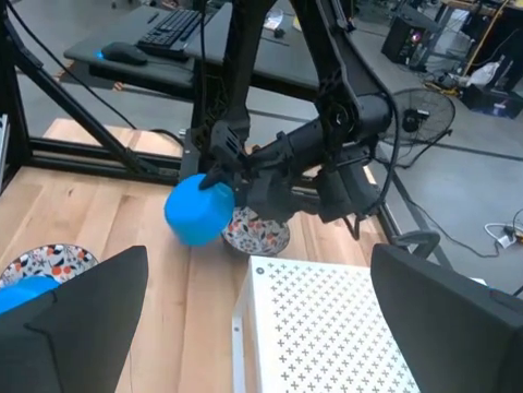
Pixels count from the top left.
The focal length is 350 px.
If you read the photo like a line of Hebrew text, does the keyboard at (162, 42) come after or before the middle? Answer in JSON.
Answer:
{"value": "after"}
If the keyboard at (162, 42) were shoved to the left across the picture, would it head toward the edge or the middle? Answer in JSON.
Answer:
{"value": "the edge"}
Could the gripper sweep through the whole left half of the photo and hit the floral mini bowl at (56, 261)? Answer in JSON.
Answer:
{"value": "yes"}
